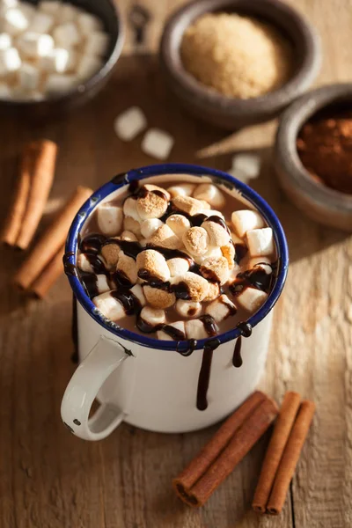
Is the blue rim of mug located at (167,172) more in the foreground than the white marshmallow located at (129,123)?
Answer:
yes
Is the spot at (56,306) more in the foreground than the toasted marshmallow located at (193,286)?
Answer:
no
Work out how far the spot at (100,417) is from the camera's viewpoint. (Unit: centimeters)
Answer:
approx. 45.3 cm
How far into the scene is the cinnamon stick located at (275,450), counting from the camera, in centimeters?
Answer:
approx. 45.8 cm
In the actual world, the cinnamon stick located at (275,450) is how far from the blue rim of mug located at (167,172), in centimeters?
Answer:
approx. 12.0 cm
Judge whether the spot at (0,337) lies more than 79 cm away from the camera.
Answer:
no
